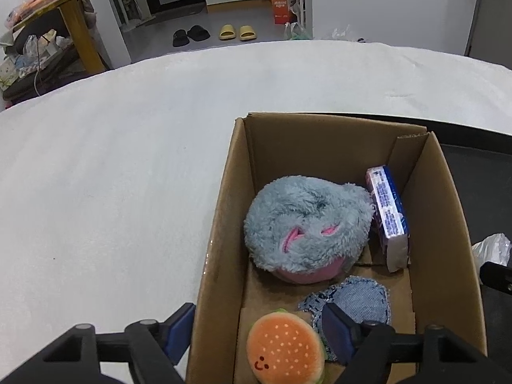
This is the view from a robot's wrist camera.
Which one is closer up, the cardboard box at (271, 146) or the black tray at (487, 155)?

Pretty sure it's the cardboard box.

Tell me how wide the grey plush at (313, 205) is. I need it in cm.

Approximately 8.7 cm.

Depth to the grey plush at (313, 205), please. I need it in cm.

20.3 cm, roughly.

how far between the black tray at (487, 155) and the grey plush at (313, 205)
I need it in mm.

About 299 mm, straight-line.

